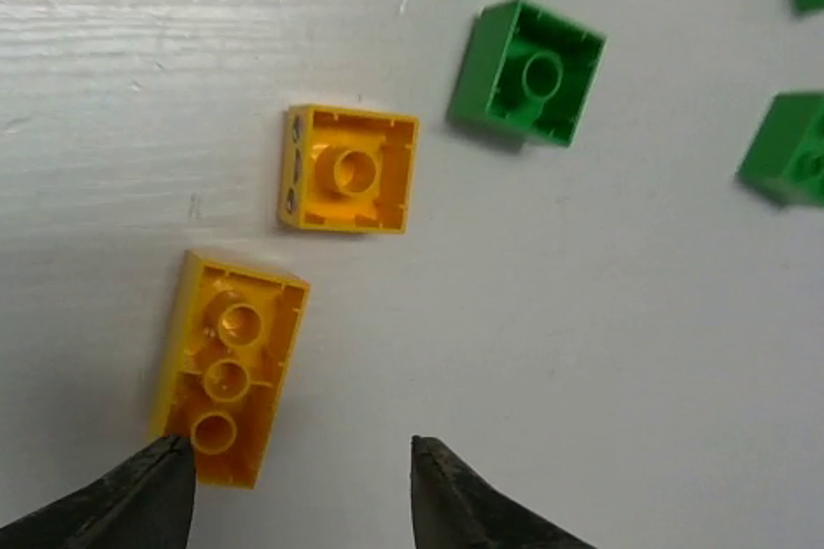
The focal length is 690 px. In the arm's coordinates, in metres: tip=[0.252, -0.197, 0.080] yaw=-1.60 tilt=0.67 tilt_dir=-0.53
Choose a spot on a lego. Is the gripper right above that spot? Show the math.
Lego: at (238, 310)
Spot straight below the gripper: (243, 381)
Gap right in the image ≈ 0.000 m
Gap up in the image ≈ 0.020 m
Image right, in the arm's axes = (cos(yaw), sin(yaw)) = (cos(-1.60), sin(-1.60)) = (-0.029, -1.000)
Image up, in the arm's axes = (-sin(yaw), cos(yaw)) = (1.000, -0.029)
Move = gap right · image right + gap up · image up = 0.000 · (-0.029, -1.000) + 0.020 · (1.000, -0.029) = (0.020, -0.001) m
Target = tip + move = (0.252, -0.197) + (0.020, -0.001) = (0.272, -0.198) m
Distance to move = √(0.020² + (-0.001)²) = 0.02002 m
Lined up (within 0.02 m)? 0.02002 ≥ 0.02, so no
